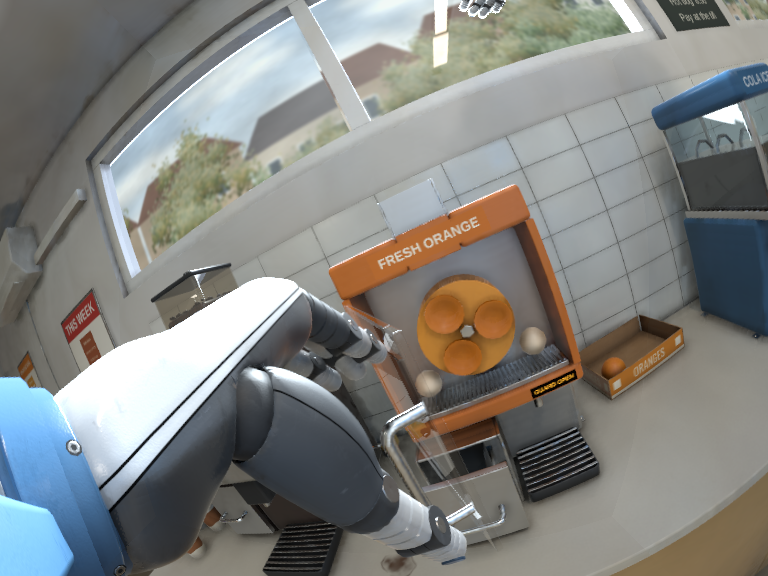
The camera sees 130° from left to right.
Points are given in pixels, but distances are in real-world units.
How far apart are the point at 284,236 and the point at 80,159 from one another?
1.217 meters

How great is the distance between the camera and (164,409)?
6.6 centimetres

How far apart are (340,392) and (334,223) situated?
465mm

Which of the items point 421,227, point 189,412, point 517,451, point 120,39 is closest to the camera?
point 189,412

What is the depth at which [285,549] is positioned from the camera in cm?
63.6

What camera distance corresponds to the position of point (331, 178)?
0.908m

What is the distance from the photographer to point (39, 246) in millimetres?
1124

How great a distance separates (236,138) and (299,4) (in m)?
2.715

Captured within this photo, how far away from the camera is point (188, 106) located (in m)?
3.160

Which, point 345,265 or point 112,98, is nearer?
point 345,265

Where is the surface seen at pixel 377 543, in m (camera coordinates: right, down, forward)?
(-0.014, 0.549, 0.582)

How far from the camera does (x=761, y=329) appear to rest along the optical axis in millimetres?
444

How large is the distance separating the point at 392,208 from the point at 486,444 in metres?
0.540

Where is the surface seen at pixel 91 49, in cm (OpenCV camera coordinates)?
(-116.3, -94.9, 73.2)

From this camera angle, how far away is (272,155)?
3.127 metres

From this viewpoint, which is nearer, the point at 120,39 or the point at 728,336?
the point at 728,336

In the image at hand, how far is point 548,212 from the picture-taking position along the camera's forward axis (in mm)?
832

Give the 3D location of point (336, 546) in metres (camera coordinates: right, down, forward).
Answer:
(-0.106, 0.579, 0.597)

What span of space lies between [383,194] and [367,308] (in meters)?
0.392

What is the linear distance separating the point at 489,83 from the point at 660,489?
1059 mm

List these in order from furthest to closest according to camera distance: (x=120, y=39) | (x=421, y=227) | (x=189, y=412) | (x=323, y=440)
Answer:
(x=120, y=39), (x=421, y=227), (x=323, y=440), (x=189, y=412)

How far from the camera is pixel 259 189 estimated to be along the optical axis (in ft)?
3.213

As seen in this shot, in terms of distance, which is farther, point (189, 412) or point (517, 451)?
point (517, 451)
